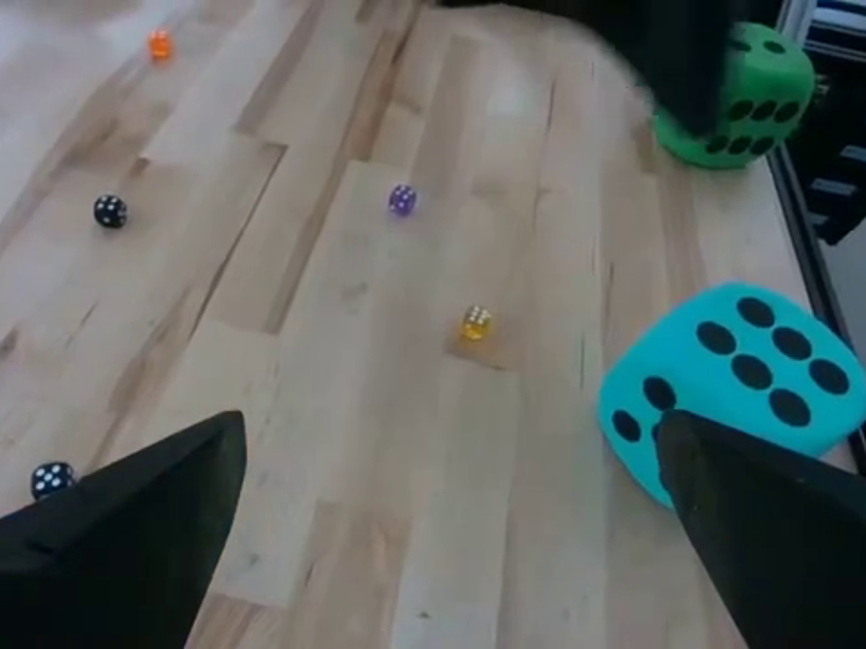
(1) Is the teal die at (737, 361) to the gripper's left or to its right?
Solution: Pretty sure it's right.
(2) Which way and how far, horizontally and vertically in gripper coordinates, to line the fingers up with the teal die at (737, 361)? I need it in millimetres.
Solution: The gripper should go 126 millimetres right and 38 millimetres down.
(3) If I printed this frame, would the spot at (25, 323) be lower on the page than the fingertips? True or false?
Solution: False.
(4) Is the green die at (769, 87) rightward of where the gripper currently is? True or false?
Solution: True
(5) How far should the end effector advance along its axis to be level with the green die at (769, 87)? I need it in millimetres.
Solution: Something like 341 millimetres.
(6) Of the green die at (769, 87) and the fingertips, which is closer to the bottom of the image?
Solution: The fingertips are nearer the bottom of the image than the green die at (769, 87).
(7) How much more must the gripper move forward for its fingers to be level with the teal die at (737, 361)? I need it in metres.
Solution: The teal die at (737, 361) is 0.123 metres ahead.
